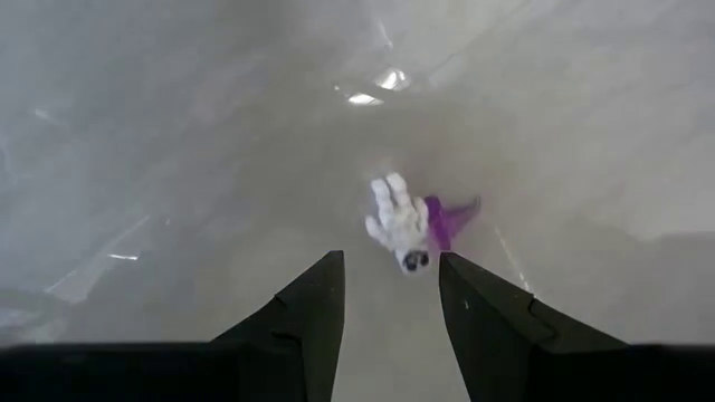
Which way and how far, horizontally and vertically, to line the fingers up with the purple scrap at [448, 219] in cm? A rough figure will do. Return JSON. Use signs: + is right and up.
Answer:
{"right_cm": 2, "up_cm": 1}
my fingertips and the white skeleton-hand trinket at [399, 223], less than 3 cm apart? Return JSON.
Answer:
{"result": true}
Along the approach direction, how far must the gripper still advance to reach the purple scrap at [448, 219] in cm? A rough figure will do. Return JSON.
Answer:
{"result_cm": 2}
